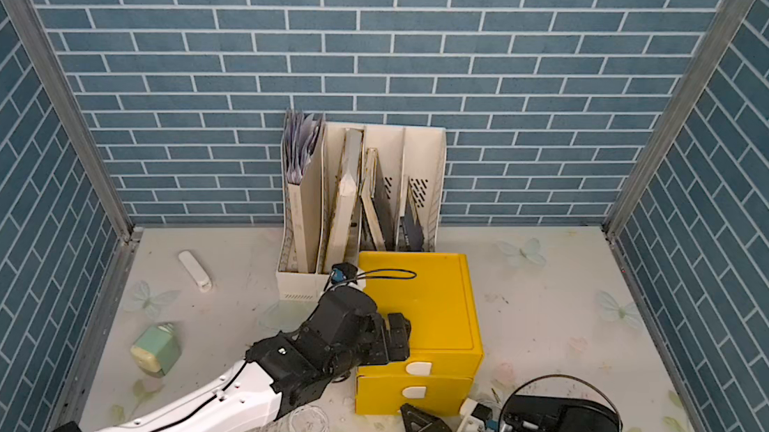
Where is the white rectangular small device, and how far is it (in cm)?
(203, 282), 109.5 cm
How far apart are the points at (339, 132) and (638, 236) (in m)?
0.73
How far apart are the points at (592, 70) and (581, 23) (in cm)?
10.3
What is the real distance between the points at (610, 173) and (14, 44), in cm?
120.4
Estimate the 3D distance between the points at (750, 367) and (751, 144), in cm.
37.1
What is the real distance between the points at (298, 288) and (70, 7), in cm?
63.9
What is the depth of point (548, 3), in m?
0.88
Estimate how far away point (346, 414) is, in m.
0.93
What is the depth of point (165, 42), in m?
0.93
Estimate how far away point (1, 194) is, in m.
0.83
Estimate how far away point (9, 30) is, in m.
0.86
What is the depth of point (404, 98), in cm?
101.8
